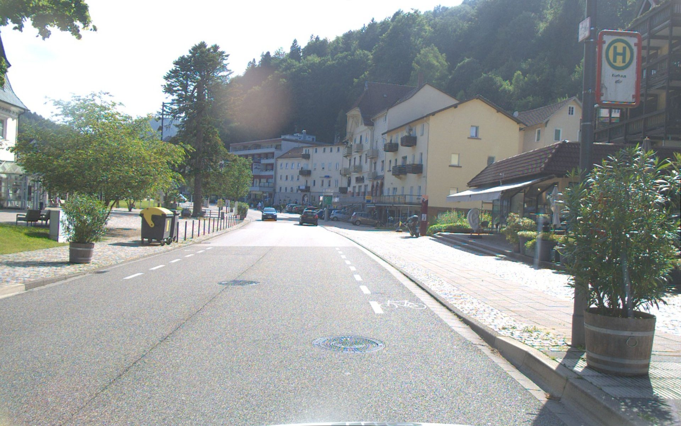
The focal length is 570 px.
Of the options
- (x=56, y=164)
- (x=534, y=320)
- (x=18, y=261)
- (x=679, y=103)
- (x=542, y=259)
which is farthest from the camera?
(x=679, y=103)

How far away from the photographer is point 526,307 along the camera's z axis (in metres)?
9.43

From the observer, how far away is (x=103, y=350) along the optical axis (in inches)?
245

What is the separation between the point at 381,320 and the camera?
8.23 metres

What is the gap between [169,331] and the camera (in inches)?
280

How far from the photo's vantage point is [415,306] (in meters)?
9.46

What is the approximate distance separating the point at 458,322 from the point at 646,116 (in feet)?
95.3

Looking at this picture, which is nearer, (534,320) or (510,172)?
(534,320)

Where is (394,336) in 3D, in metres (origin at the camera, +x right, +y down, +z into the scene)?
(0.60, 1.50, 7.11)

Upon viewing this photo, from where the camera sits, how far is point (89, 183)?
25.6 meters

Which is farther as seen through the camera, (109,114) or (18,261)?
(109,114)

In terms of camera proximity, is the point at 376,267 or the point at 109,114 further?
the point at 109,114

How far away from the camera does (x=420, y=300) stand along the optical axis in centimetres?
1003

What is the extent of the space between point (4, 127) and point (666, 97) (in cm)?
4742

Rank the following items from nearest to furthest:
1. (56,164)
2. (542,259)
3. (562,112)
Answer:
(542,259)
(56,164)
(562,112)

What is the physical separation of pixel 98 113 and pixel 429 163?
44400 millimetres

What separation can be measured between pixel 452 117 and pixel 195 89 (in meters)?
28.3

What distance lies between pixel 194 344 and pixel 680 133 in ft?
102

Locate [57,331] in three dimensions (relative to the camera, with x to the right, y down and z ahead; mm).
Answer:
(-3579, 1440, 7096)

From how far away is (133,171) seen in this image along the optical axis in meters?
24.3

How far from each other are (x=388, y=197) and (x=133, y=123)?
45107 millimetres

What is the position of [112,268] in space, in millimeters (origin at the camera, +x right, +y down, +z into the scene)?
(-5972, 1439, 14634)

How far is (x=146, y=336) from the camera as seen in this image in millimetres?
6889
